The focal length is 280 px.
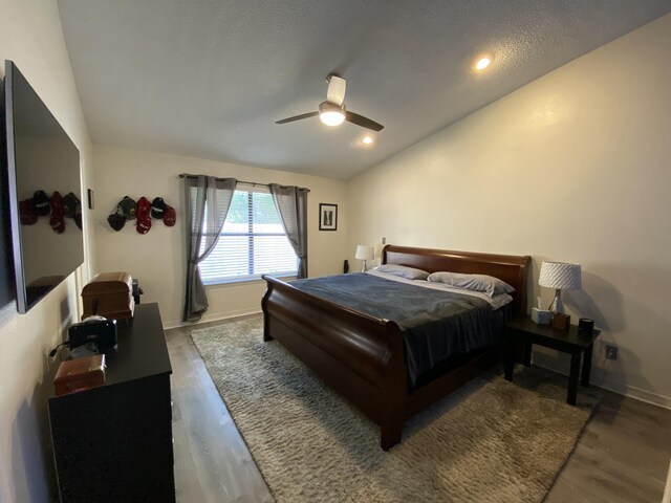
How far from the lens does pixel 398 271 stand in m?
3.97

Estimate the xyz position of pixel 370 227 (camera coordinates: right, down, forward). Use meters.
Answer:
(0.65, -0.44, 5.09)

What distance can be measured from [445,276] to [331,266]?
253 cm

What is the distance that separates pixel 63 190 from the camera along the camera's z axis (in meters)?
1.38

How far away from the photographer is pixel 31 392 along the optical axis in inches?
44.6

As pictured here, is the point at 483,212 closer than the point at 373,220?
Yes

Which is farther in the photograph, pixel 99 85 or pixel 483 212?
pixel 483 212

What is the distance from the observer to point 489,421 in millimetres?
2055

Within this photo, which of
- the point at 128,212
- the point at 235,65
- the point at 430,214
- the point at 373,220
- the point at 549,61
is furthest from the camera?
the point at 373,220

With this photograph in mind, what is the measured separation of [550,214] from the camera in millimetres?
2867

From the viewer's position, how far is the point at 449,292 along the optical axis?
299 cm

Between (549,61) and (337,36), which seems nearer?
(337,36)

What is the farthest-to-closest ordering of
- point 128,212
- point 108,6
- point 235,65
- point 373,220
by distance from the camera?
point 373,220
point 128,212
point 235,65
point 108,6

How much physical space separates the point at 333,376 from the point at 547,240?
103 inches

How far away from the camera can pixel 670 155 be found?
2.21m

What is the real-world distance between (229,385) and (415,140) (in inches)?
155

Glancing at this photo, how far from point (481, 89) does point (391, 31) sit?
146 cm

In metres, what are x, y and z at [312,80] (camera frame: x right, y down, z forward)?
(-0.21, -1.57, 2.52)

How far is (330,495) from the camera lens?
58.6 inches

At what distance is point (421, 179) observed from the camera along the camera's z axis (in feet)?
13.5

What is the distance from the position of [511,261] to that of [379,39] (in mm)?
2602

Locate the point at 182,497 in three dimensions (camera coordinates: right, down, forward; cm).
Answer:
(-82, 132, 148)

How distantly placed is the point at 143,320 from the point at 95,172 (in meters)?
2.44
